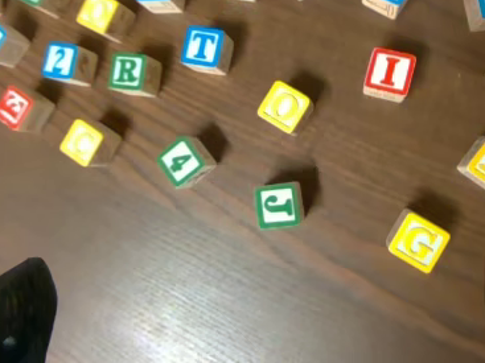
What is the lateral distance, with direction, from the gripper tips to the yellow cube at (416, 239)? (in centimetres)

Right by 10.6 cm.

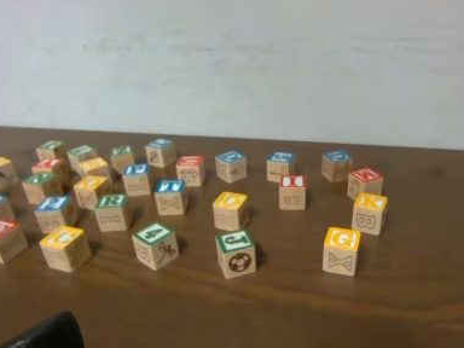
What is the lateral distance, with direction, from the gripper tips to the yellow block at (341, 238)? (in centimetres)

Right by 6.4 cm.

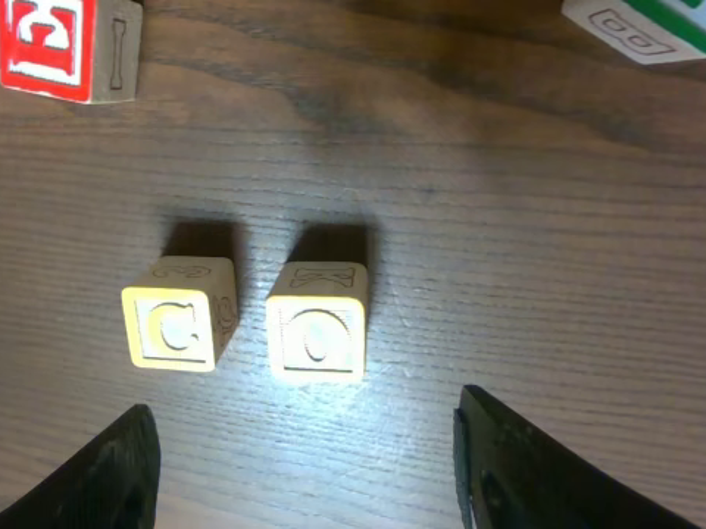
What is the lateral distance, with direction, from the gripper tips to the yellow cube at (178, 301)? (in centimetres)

Left by 3.7 cm.

